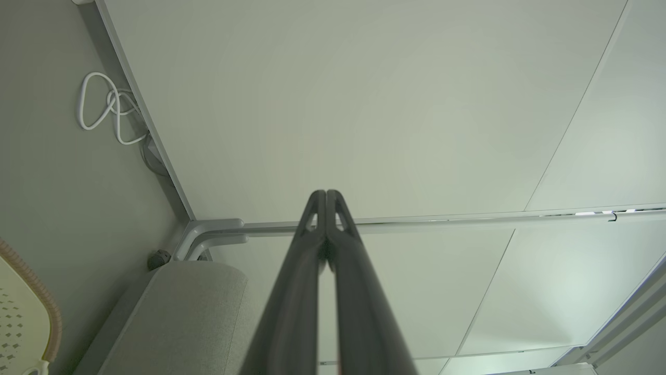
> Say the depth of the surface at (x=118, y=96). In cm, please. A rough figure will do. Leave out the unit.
64
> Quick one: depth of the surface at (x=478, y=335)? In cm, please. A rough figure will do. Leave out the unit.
137
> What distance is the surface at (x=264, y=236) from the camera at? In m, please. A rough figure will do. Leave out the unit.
0.94
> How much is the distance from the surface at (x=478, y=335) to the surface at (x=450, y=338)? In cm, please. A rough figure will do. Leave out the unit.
15
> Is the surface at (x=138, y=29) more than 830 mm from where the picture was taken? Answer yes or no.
no
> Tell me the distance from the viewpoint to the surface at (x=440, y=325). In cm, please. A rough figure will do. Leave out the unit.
131
